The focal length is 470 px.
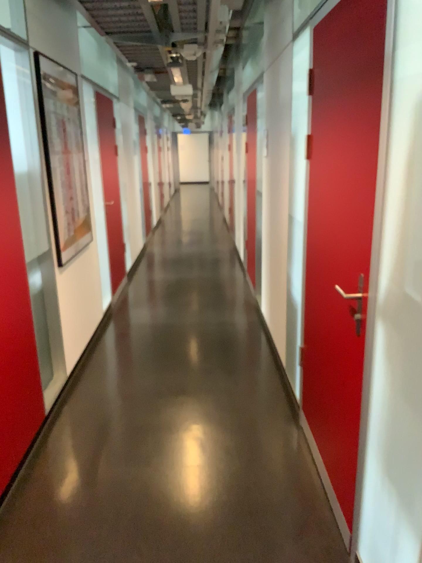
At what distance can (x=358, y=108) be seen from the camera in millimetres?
1614

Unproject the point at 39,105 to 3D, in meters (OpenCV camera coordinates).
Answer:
(-0.99, -0.99, 2.76)

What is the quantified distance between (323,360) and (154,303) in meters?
2.99

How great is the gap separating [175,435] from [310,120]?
1.83 m

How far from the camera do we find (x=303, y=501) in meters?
2.17

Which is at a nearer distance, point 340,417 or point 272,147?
point 340,417

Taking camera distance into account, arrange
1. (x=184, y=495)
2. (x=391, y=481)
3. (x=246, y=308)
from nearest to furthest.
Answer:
(x=391, y=481), (x=184, y=495), (x=246, y=308)

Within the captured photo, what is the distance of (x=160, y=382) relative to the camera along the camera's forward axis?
330 cm

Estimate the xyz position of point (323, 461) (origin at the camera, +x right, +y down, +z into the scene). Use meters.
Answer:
(0.54, 0.90, 2.28)

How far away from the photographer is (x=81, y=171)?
372cm

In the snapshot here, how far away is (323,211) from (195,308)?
9.21 ft

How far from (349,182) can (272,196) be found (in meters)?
1.68

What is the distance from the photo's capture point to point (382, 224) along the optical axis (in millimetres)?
1440

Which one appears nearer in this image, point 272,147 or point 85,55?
point 272,147

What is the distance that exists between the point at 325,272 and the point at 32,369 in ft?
5.18

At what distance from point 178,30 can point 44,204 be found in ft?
4.84

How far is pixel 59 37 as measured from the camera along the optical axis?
3248mm

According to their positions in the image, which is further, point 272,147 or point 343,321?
point 272,147

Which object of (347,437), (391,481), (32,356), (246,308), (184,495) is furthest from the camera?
(246,308)

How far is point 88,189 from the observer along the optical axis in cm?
391

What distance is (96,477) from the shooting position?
236cm

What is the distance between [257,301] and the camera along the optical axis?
482cm

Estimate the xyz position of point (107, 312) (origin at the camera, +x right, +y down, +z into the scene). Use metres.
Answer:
(-1.03, 0.37, 4.75)
